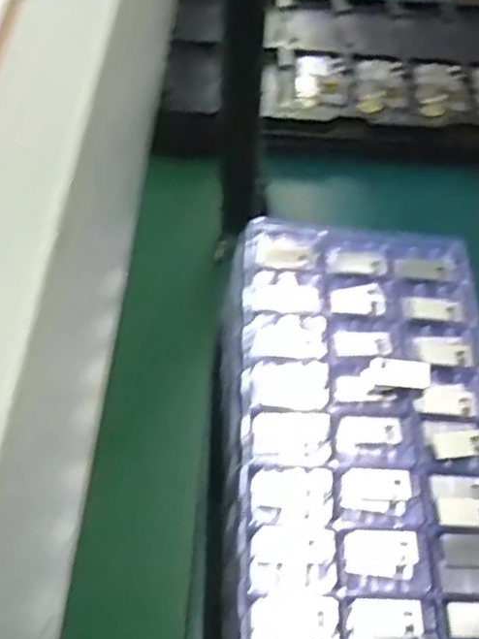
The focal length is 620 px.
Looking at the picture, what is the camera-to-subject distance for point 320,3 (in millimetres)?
1031

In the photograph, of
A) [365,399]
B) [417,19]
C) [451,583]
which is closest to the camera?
[451,583]

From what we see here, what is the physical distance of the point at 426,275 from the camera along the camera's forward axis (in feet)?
1.892

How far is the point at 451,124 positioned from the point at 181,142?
0.359m

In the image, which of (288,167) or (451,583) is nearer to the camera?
(451,583)

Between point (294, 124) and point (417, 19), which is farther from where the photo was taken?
point (417, 19)

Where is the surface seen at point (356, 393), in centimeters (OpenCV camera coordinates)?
(9.5, 6.1, 49.4)

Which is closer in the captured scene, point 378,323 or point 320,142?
point 378,323

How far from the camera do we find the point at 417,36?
102.9 centimetres

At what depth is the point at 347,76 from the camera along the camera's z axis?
925 mm

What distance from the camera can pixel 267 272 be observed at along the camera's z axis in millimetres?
556

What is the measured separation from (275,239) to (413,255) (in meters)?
0.131

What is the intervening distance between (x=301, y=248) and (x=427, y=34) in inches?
24.59

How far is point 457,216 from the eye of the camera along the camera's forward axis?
84.0 cm

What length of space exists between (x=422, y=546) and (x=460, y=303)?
23.5cm

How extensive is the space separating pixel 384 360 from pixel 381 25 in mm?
715

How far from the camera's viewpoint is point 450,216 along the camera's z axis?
0.842 meters

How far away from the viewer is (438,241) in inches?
23.31

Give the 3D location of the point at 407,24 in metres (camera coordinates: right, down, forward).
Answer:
(0.259, -0.441, 1.024)

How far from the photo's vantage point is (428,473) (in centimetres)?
44.2

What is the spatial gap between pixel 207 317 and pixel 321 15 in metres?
0.567

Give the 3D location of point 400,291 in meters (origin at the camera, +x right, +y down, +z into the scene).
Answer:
(0.145, -0.023, 0.560)

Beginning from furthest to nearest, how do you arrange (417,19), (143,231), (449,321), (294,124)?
(417,19), (294,124), (143,231), (449,321)
